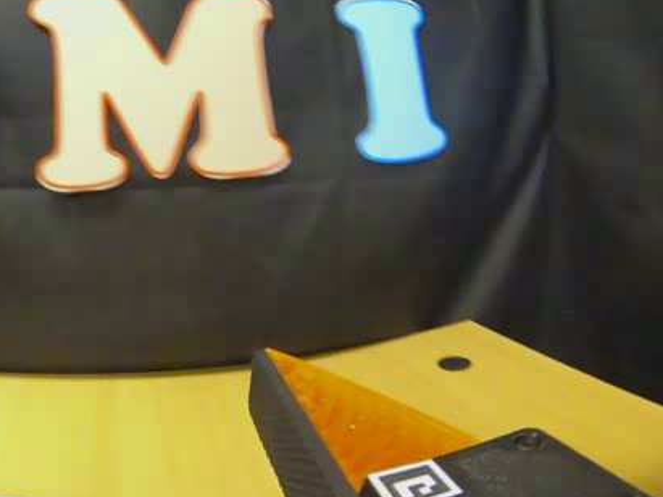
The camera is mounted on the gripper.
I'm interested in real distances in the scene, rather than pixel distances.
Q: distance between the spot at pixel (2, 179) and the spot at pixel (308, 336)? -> About 51.4 centimeters.
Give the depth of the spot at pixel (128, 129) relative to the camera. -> About 59.3 centimeters.
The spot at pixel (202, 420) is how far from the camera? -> About 61.0 centimeters.
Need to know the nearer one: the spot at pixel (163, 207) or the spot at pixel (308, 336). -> The spot at pixel (163, 207).
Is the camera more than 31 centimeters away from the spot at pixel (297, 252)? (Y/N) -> Y.
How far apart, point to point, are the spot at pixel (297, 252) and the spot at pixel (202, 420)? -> About 29.1 centimeters.
